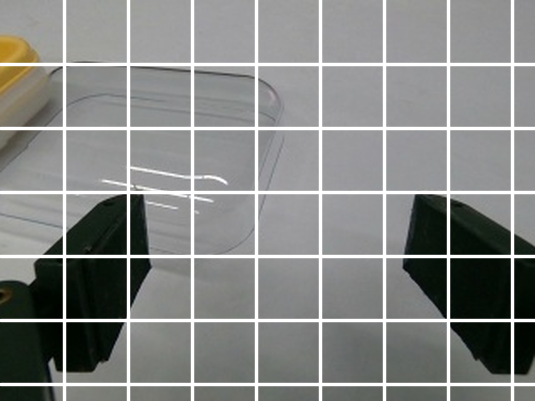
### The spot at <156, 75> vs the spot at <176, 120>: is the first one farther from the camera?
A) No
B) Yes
B

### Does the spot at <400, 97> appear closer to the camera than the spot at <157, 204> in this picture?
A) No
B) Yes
A

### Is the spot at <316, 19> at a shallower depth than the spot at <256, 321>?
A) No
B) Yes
A

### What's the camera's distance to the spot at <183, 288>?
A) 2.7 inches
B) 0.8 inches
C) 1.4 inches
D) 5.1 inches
D

